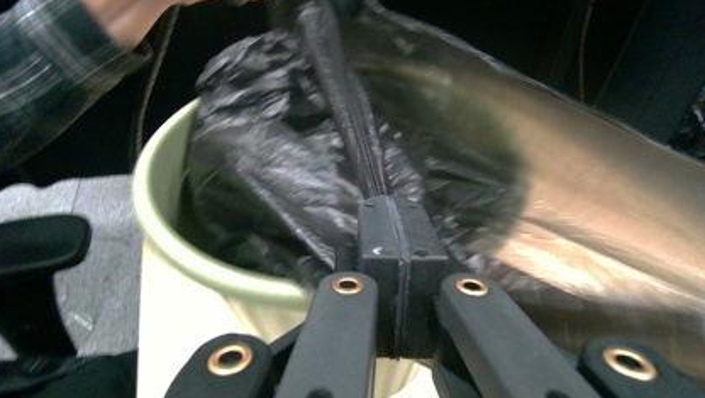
Estimate how far from the lens the spot at pixel (22, 138) is. Answer in centimeters. Reply in plain English. Answer: Around 32 centimetres.
Estimate how far from the lens the spot at pixel (16, 327) is. Answer in centimeters. Reply in plain English. Answer: Around 48 centimetres.
Estimate how far from the lens the spot at pixel (510, 53) is. Answer in centimeters. Reply in plain English. Answer: Around 142 centimetres.
Estimate how far from the lens the spot at pixel (100, 309) is. Answer in centimeters. Reply in plain English. Answer: Around 115 centimetres.
Estimate how far from the lens the spot at pixel (280, 53) is. Answer in centimeters. Reply in plain English. Answer: Around 25 centimetres.
Estimate how far from the lens the spot at pixel (590, 34) is. Answer in centimeters. Reply in plain English. Answer: Around 135 centimetres.
Find the real distance, not the image one, between the spot at pixel (700, 122) and the spot at pixel (510, 53). Answer in centimeters. Reply in plain English. Answer: ~79 centimetres
